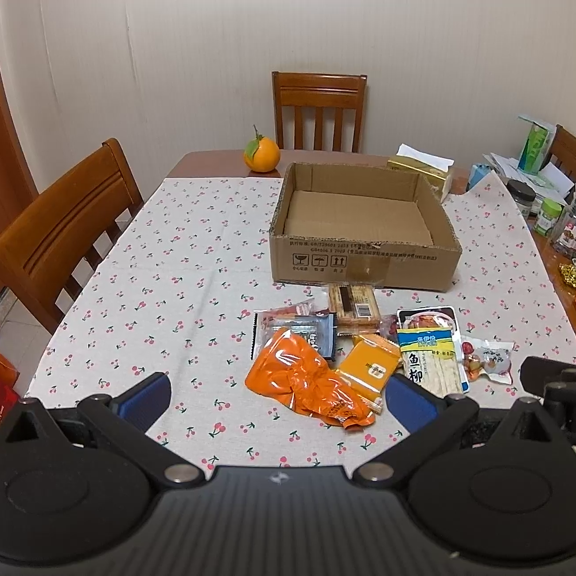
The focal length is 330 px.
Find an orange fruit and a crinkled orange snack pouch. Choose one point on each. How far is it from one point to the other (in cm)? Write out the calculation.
Orange fruit: pixel (261, 154), depth: about 66.1 cm
Crinkled orange snack pouch: pixel (288, 372), depth: about 32.4 cm
Difference across the image: about 38.3 cm
Depth difference = 66.1 - 32.4 = 33.7 cm
Distance = sqrt(difference across the image^2 + depth difference^2) = sqrt(38.3^2 + 33.7^2) = 51.0 cm
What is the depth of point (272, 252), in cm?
41.8
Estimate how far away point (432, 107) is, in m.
1.171
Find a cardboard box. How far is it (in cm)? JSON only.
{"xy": [355, 224], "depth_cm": 53.2}
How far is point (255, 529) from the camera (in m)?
0.044
